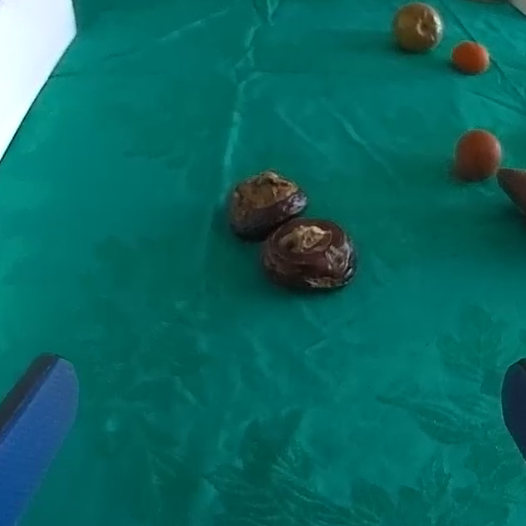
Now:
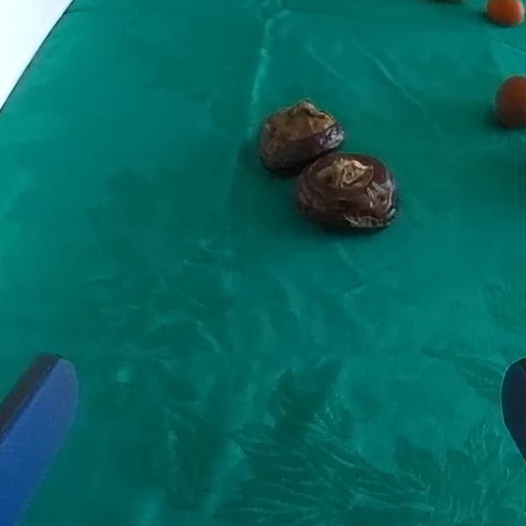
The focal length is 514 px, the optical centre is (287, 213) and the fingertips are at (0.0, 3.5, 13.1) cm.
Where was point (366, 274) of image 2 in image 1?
[327, 330]
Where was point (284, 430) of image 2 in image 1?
[252, 472]
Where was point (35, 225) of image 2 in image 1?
[29, 290]
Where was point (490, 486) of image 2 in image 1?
[439, 518]
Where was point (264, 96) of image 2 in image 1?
[237, 161]
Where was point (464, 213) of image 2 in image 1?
[424, 267]
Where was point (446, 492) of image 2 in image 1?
[398, 523]
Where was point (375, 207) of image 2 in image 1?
[333, 269]
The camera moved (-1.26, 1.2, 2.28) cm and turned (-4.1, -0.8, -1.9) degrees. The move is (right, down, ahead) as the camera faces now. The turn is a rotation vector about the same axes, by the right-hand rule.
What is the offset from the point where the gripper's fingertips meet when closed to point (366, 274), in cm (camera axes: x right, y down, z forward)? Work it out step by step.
In image 1: (327, 330)
Lens distortion: small
Corrected for the turn = (327, 330) rotated by (4.1, 0.8, 1.9) degrees = (330, 293)
Shift in x = 330 - 366 = -36 px
Pixels from centre = 330 - 287 = 43 px
Depth = (focal length * move right - pixels from centre * move ahead) / shift = (514 * (-1.26) - 43 * 2.28) / (-36) = (-647.64 - 98.04) / (-36) = -745.68 / (-36) = 20.7 cm
Right of the camera = (x - centre x) * depth / focal length = (366 - 287) * 20.7 / 514 = 3.2 cm
Down from the camera = (y - centre y) * depth / focal length = (274 - 213) * 20.7 / 514 = 2.5 cm
Offset = (right, down, depth) - fingertips = (3.2, 2.5, 20.7) - (0.0, 3.5, 13.1) = (3.2, -1.0, 7.6) cm
Between the fingers? no
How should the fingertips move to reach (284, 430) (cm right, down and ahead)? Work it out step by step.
In image 1: (252, 472)
Lens distortion: too large to triangulate
Depth ~ 16.0 cm
Right of the camera ~ -0.1 cm
Down from the camera ~ 7.2 cm
Offset = (right, down, depth) - fingertips = (-0.1, 7.2, 16.0) - (0.0, 3.5, 13.1) = (-0.1, 3.7, 2.9) cm
Between the fingers? no
